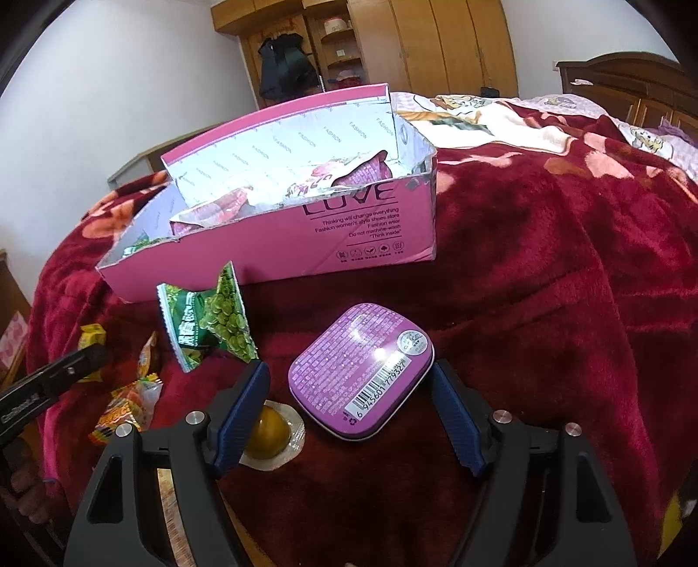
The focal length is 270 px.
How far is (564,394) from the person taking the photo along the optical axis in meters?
0.068

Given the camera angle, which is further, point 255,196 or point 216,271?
point 255,196

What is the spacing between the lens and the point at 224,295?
0.134m

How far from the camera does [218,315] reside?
12.9cm

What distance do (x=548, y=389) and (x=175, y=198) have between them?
0.383 meters

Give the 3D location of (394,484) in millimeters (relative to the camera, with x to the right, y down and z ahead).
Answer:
(15, 65, 74)

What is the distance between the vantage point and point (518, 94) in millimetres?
1808

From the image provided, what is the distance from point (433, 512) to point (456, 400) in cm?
4.0

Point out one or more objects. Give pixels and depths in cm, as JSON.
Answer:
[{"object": "green pea packet", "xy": [205, 319], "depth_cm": 12.6}, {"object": "purple tin", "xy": [361, 370], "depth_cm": 9.8}]

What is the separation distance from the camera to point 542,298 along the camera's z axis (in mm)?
102

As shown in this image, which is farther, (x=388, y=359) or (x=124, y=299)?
(x=124, y=299)

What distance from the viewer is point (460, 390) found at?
3.27 inches

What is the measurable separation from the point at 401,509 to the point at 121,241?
300 millimetres

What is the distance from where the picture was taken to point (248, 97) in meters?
2.472

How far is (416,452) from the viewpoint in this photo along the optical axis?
0.263 feet

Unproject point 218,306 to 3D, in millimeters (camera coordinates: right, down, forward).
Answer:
(-69, 7, 130)

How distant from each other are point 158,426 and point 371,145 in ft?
0.964

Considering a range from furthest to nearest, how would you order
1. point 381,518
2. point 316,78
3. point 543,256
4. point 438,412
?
point 316,78, point 543,256, point 438,412, point 381,518
